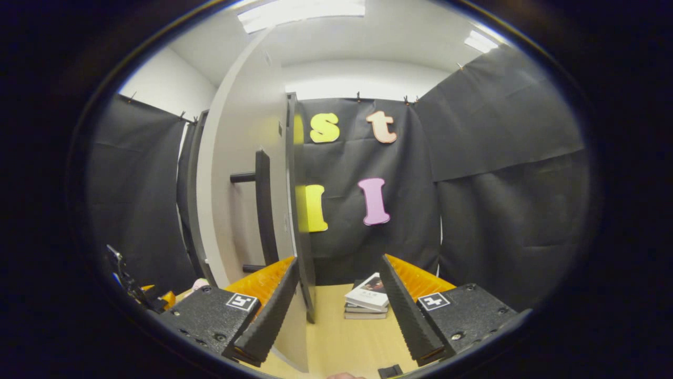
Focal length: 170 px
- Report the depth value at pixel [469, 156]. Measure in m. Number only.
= 0.628
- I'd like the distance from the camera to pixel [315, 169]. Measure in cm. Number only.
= 92.0
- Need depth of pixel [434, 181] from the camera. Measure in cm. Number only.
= 89.0
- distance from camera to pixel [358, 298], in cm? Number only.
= 45.6
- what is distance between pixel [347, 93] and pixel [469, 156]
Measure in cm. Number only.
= 91.8
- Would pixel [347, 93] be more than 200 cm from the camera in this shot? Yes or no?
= No.
